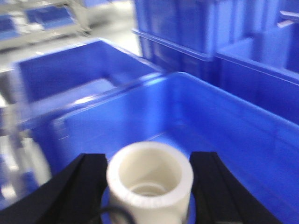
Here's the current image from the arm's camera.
The cream-white hollow round valve @ (x=150, y=180) is at a depth of 4.7 inches.
Between the surface at (x=66, y=134) and the cream-white hollow round valve @ (x=150, y=180), the distance is 15.4 inches.
The real-world distance between the open blue plastic box @ (x=234, y=126) and the surface at (x=128, y=135) is approximately 9.5 inches.
The distance separating the surface at (x=135, y=162) and the surface at (x=67, y=115) is roughly 15.2 inches.
Looking at the surface at (x=229, y=96) and the surface at (x=135, y=162), the one further back is the surface at (x=229, y=96).
The range from the camera to the open blue plastic box @ (x=234, y=126) is 18.4 inches.
